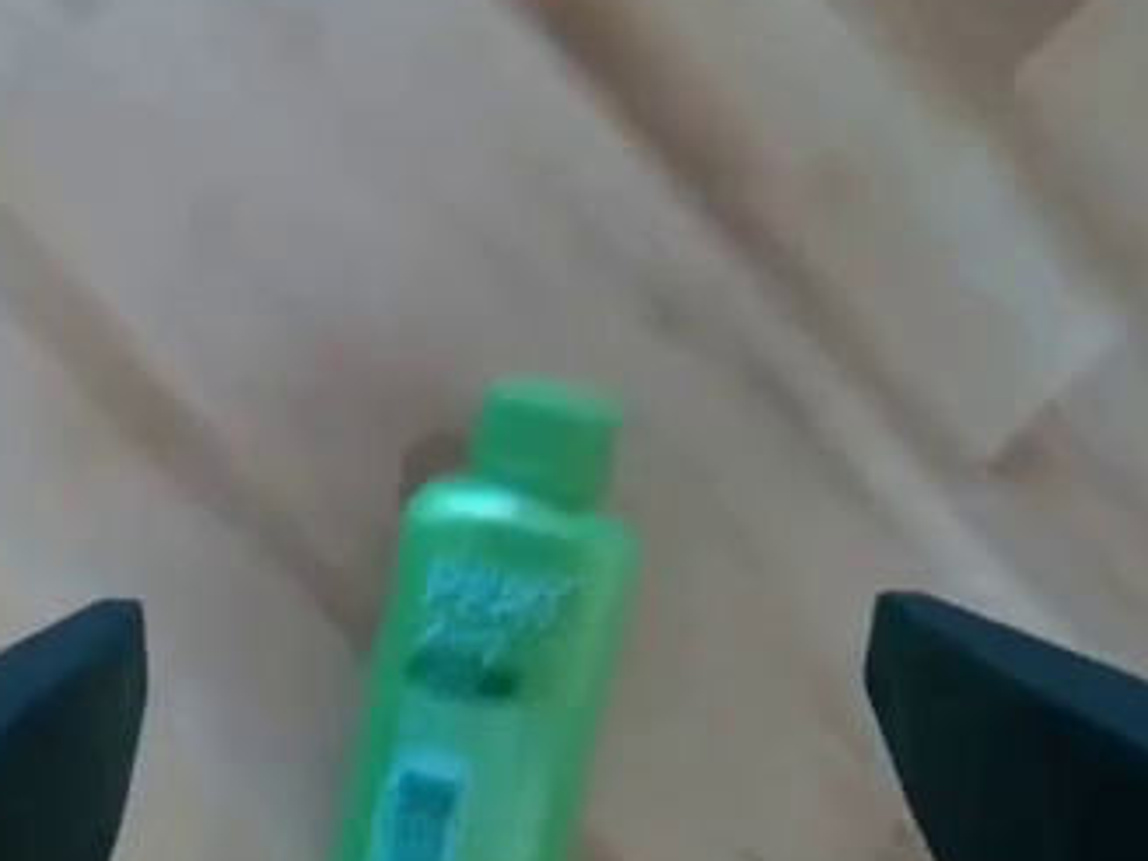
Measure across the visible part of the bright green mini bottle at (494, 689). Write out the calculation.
True size ≈ 3.8 cm
Edge pixels: (372, 662), (601, 714)
Size in pixels = sqrt((601 - 372)^2 + (714 - 662)^2) = 235 px
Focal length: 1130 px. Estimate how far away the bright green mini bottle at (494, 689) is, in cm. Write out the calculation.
Depth = focal length * true size / size in pixels = 1130 * 3.8 / 235 = 18.3 cm
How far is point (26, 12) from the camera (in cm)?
18.8
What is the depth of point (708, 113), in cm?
19.7
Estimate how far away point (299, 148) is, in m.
0.193
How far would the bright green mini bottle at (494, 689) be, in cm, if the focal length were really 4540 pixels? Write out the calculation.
Depth = focal length * true size / size in pixels = 4540 * 3.8 / 235 = 73.4 cm
